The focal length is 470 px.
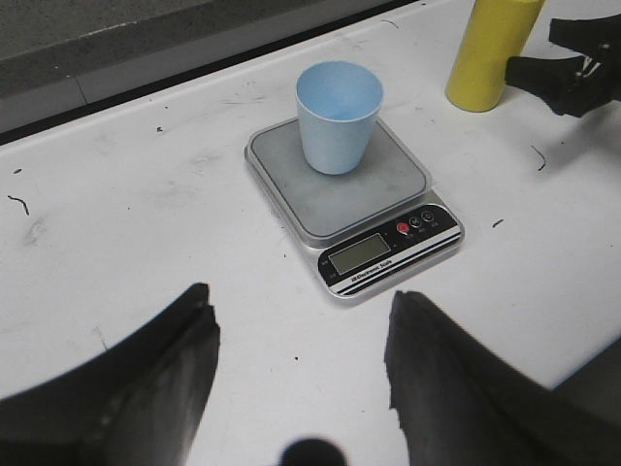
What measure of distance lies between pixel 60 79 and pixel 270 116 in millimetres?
219

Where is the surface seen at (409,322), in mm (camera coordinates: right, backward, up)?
(22, -107, -25)

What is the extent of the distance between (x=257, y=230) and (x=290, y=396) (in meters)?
0.158

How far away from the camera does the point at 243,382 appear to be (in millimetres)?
375

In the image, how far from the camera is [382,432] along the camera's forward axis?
35.7cm

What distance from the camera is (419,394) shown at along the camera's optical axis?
10.0cm

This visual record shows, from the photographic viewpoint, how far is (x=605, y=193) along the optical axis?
498 millimetres

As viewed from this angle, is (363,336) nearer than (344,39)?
Yes

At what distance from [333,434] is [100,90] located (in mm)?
434

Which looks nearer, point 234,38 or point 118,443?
point 118,443

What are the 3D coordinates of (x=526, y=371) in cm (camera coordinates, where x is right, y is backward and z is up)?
(17.3, -38.6, -12.8)

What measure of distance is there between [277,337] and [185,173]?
0.204 metres

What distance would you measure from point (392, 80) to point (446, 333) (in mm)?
541

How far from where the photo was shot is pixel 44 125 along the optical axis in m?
0.549

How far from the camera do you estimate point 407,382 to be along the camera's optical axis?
4.22 inches

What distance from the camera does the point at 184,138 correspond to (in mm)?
527

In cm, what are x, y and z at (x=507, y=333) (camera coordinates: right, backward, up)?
(16.6, -40.5, -10.3)

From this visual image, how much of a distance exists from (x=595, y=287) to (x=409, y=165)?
199 millimetres

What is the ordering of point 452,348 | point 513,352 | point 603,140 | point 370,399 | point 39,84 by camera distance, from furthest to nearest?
point 603,140, point 39,84, point 513,352, point 370,399, point 452,348

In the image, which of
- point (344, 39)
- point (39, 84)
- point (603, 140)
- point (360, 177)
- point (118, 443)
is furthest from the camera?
point (344, 39)

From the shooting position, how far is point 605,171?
20.33 inches

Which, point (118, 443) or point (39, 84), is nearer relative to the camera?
point (118, 443)

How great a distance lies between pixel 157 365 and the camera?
8.0 cm
